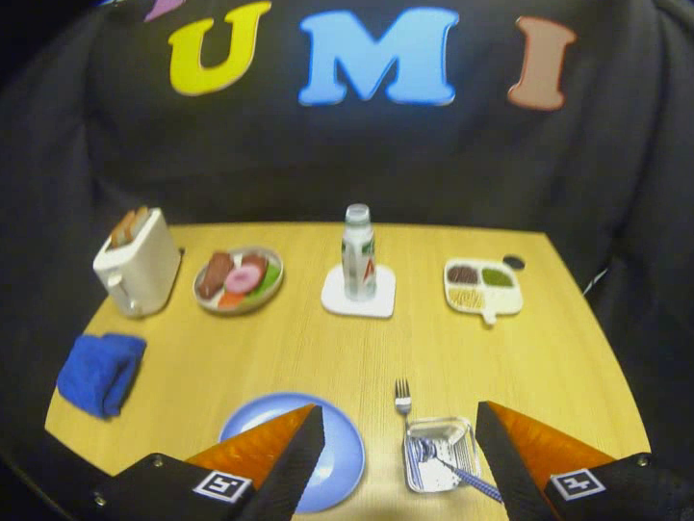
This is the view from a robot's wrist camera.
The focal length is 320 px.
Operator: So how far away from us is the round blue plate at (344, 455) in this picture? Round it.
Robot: 13 inches.
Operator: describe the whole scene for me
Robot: A light wooden table is set with a blue plate, a fork, a small clear dish with a patterned-handle utensil in it, a bottle on a white coaster, a plate of food, a divided white dish, a white toaster and a folded blue cloth. Black fabric hangs behind it with large colorful letters on it. Two gripper fingers with orange inserts and black-and-white markers come in from the bottom of the view.
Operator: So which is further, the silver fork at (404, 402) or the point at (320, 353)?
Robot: The point at (320, 353).
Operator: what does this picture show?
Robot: A gripper's view of a wooden table laid out with tableware, food items, a bottle and a toaster, in front of a black curtain with colorful letters.
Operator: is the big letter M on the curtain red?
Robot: No, the M is blue.
